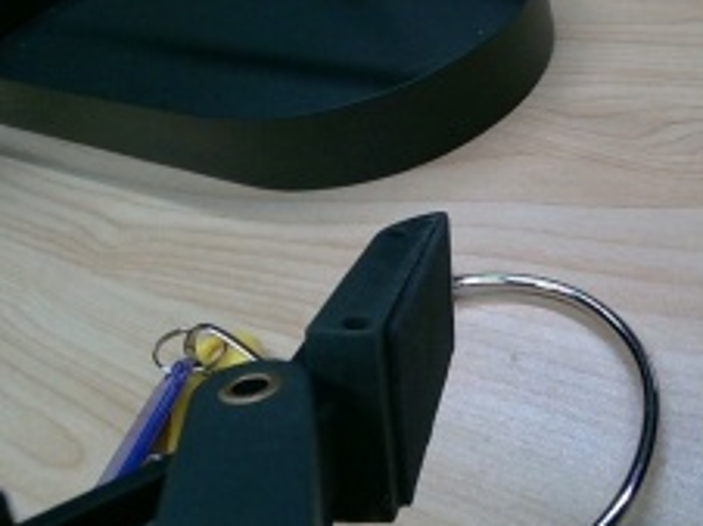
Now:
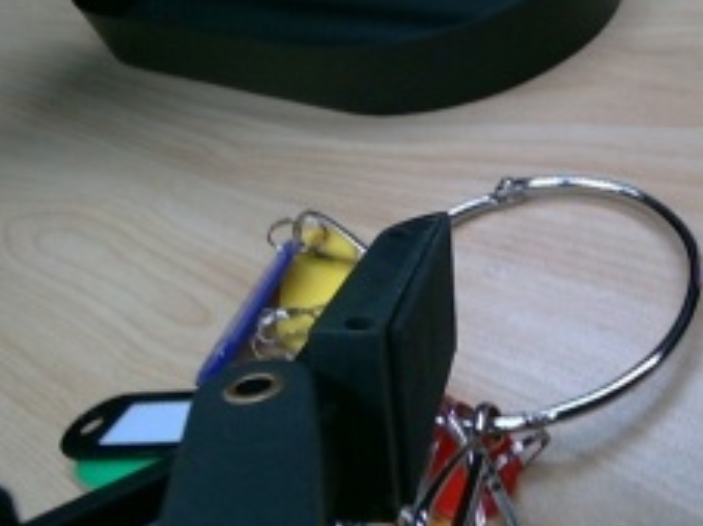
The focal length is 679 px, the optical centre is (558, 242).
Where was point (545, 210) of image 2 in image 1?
[480, 312]
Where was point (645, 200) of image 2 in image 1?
[589, 299]
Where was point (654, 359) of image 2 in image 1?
[614, 509]
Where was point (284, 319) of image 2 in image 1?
hidden
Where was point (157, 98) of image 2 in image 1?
[25, 163]
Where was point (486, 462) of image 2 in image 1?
out of view
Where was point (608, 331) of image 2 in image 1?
[555, 467]
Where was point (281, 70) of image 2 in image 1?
[171, 138]
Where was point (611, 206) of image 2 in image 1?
[552, 308]
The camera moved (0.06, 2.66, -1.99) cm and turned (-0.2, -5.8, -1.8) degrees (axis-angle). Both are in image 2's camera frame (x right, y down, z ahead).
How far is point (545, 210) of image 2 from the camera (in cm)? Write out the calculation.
In image 1: (480, 312)
Lens distortion: small
With the camera's turn undone = (480, 312) rotated by (0.2, 5.8, 1.8) degrees = (547, 308)
Shift in y = 308 - 210 = 98 px
Pixels from centre = 308 - 242 = 66 px
Depth = (focal length · move down - pixels from centre · move ahead) / shift = (679 · 2.66 - 66 · (-1.99)) / 98 = (1806.14 - (-131.34)) / 98 = 1937.48 / 98 = 19.8 cm
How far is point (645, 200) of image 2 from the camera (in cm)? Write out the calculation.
In image 1: (589, 299)
Lens distortion: small
With the camera's turn undone = (589, 299) rotated by (0.2, 5.8, 1.8) degrees = (657, 299)
Shift in y = 299 - 200 = 99 px
Pixels from centre = 299 - 242 = 57 px
Depth = (focal length · move down - pixels from centre · move ahead) / shift = (679 · 2.66 - 57 · (-1.99)) / 99 = (1806.14 - (-113.43)) / 99 = 1919.57 / 99 = 19.4 cm
